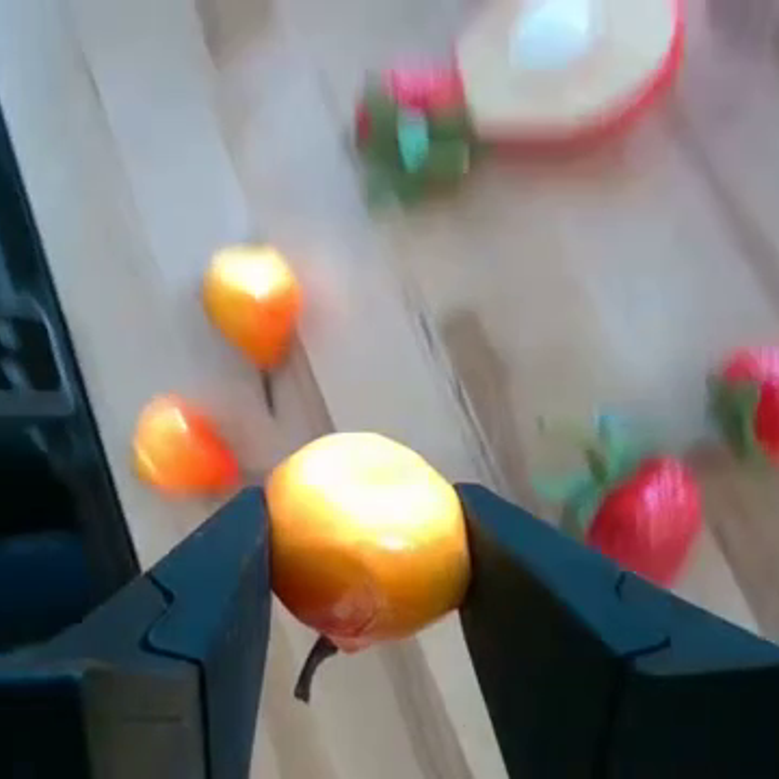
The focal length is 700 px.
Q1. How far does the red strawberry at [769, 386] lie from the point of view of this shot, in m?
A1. 0.161 metres

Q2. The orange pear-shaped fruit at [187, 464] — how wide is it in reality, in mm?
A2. 30 millimetres

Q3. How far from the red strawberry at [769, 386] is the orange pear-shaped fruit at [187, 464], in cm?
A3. 16.2 centimetres

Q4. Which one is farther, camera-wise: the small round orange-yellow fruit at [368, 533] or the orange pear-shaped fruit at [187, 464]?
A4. The orange pear-shaped fruit

